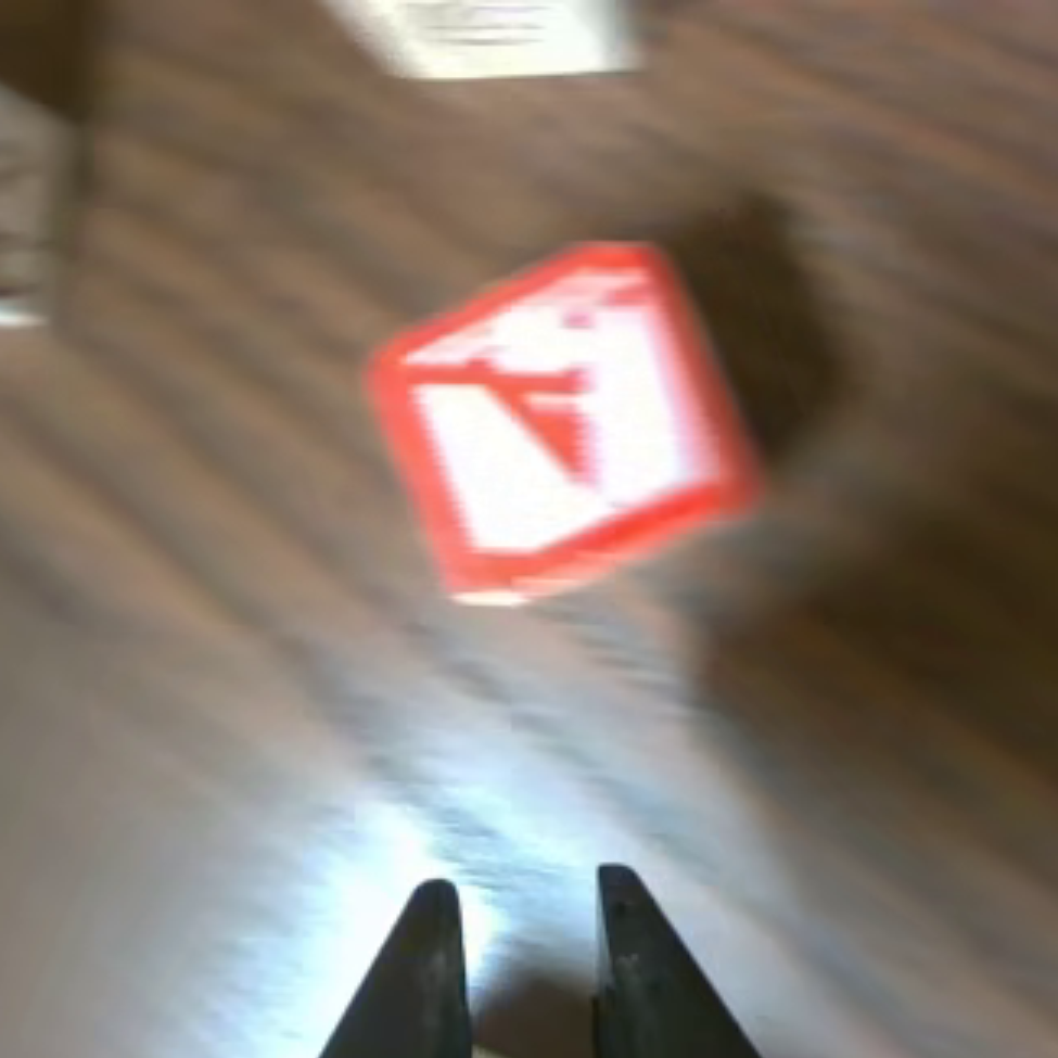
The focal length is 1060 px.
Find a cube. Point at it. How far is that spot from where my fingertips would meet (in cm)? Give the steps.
Where the fingertips would meet: pixel (498, 969), depth ≈ 9.5 cm
Cube: pixel (551, 395), depth ≈ 10.4 cm
Ahead = object depth − fingertip depth = 10.4 − 9.5 = 0.9 cm
Right of the fingertips ≈ 0.5 cm
Down from the fingertips ≈ -5.3 cm
Distance = √(ahead² + right² + down²) = √(0.9² + 0.5² + (-5.3)²) = 5.4 cm
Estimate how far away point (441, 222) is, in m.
0.138
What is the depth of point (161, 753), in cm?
15.4
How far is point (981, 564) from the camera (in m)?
0.122
